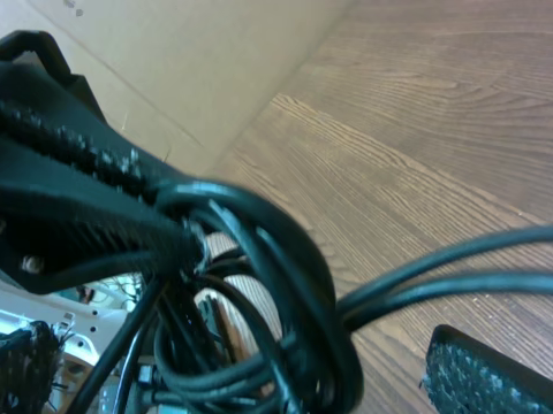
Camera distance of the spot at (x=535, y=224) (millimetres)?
About 363 millimetres.
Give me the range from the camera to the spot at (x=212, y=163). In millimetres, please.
About 956 millimetres.
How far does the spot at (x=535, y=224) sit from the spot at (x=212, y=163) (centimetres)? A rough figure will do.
About 73 centimetres.
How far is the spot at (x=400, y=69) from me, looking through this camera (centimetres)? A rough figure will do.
About 64 centimetres.
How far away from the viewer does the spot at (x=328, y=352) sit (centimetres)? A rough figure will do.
About 8 centimetres.
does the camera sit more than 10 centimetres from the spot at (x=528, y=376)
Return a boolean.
False
